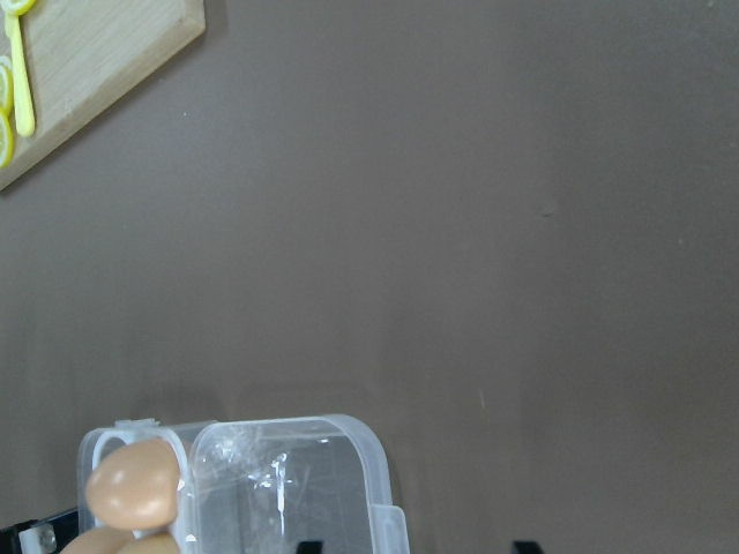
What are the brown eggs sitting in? They are in a clear plastic container.
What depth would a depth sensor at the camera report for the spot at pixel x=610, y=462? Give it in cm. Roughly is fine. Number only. 18
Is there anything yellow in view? Yes, there is.
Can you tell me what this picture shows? A mostly bare brownish-grey surface with an open clear plastic container of brown eggs at the bottom left and the corner of a wooden board with lemon slices and a yellow utensil handle at the top left.
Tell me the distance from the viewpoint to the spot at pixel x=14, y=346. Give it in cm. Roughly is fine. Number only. 47
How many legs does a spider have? A spider has eight legs.
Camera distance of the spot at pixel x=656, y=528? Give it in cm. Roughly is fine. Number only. 17
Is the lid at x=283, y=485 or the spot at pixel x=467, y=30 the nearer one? spot at pixel x=467, y=30
